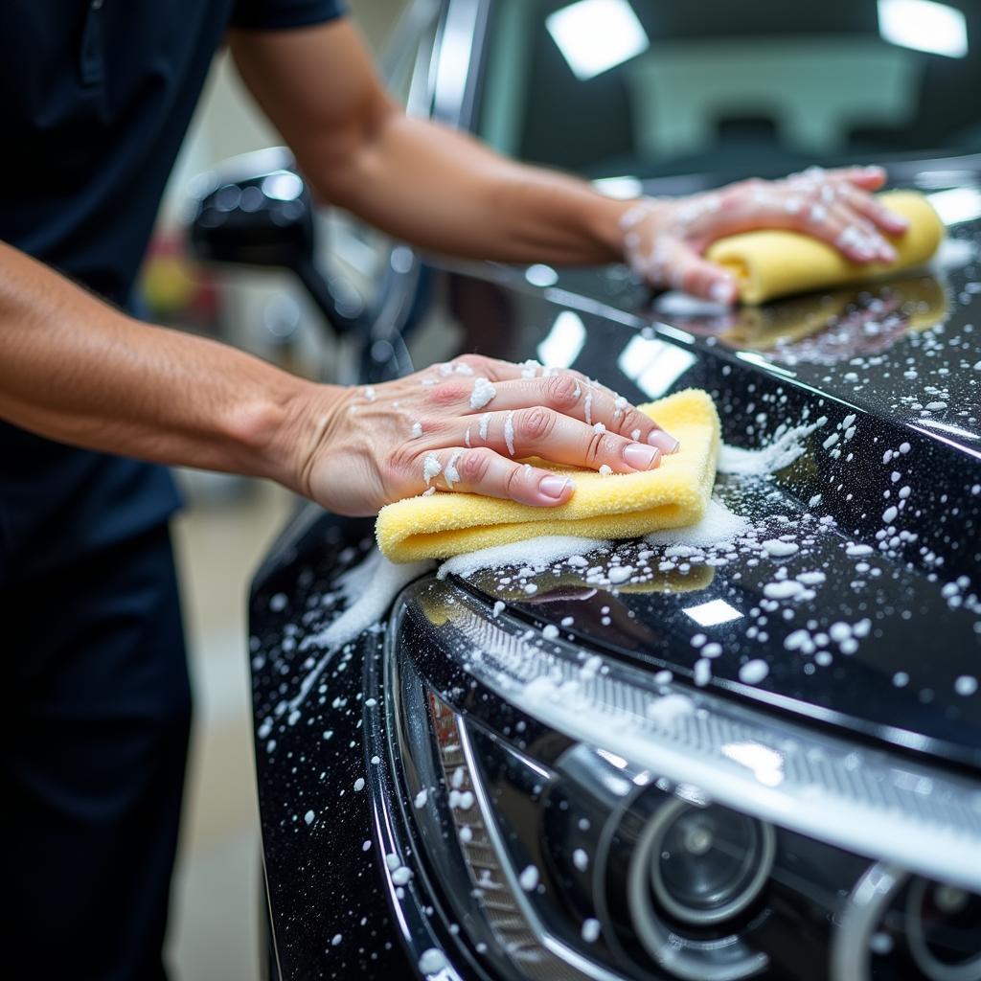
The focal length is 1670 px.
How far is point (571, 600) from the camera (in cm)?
91.5
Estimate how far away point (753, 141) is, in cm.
167.1
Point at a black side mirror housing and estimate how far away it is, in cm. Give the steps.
Pixel: (262, 223)
Endpoints: (213, 171), (360, 326)
Apparent size = √((360 − 213)² + (326 − 171)²) = 214 px
Real size ≈ 22.0 cm
Distance = focal length × real size ÷ apparent size = 1670 × 22.0 ÷ 214 = 171.7 cm
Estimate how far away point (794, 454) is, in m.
1.009
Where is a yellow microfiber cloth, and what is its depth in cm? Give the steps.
Pixel: (586, 503)
Endpoints: (380, 547), (717, 456)
Apparent size = √((717 − 380)² + (547 − 456)²) = 349 px
Real size ≈ 20.3 cm
Distance = focal length × real size ÷ apparent size = 1670 × 20.3 ÷ 349 = 97.1 cm
